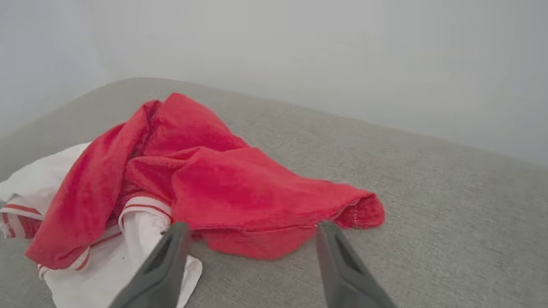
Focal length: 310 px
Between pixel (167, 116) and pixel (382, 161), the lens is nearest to pixel (167, 116).
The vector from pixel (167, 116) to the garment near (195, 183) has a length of 0.076 m.
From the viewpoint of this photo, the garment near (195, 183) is 0.241 m away.
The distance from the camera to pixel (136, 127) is 0.270 m.
